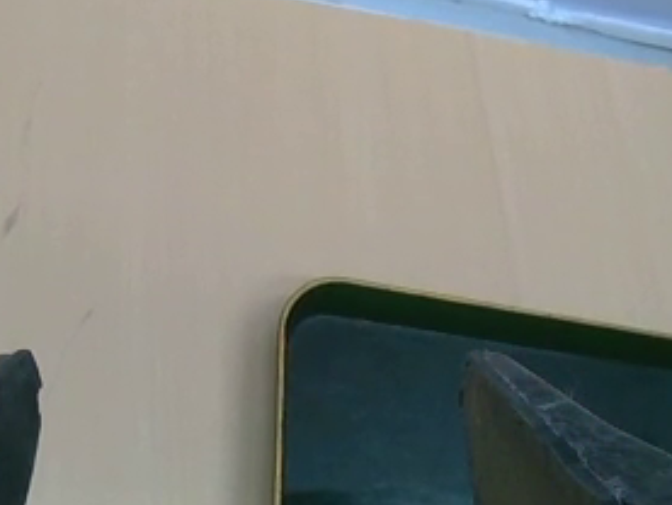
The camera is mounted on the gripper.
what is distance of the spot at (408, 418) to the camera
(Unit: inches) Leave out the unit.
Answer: 16.9
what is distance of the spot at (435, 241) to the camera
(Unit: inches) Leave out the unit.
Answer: 18.9
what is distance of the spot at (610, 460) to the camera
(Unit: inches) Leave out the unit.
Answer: 3.9
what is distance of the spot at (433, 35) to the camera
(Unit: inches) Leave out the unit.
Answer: 21.5
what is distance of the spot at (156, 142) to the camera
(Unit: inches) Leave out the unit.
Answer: 17.6
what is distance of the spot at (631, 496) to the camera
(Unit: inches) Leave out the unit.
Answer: 3.5
